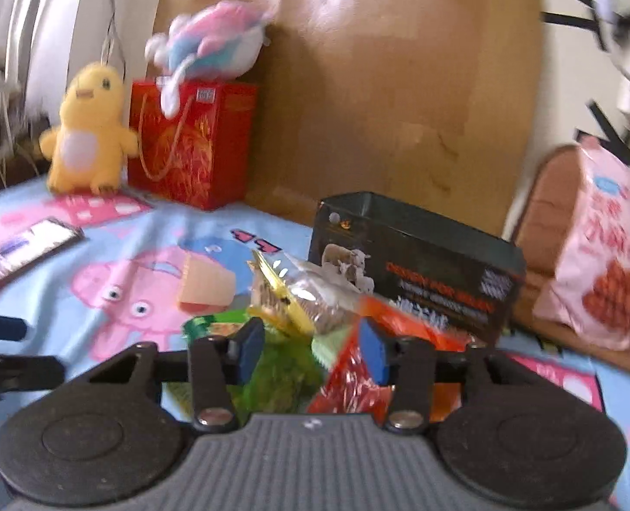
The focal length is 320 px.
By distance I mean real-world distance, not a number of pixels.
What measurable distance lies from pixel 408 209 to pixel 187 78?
0.36m

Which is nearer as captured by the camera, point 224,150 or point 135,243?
point 135,243

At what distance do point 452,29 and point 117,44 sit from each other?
0.75 meters

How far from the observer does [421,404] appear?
6.1 centimetres

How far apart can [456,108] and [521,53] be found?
0.13 meters

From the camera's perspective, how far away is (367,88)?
0.41 meters

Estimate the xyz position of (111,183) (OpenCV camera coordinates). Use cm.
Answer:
(-34.6, -12.1, 46.2)

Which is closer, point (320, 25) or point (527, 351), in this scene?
point (527, 351)

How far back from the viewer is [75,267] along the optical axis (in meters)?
0.27

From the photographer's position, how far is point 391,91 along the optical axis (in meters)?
0.40

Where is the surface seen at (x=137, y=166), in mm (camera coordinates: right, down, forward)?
(-317, -158, 501)

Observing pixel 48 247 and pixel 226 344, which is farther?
pixel 48 247

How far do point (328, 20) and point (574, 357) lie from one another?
1.806ft

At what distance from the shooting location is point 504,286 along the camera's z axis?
0.23 metres

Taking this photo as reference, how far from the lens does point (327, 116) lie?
0.46m

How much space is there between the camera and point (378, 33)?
37.2 cm

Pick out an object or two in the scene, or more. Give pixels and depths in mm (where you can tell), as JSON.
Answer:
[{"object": "red packet", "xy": [349, 372]}, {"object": "open black box", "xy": [413, 268], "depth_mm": 270}, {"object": "green packet", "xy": [284, 377]}]

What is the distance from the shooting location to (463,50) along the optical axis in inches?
12.99
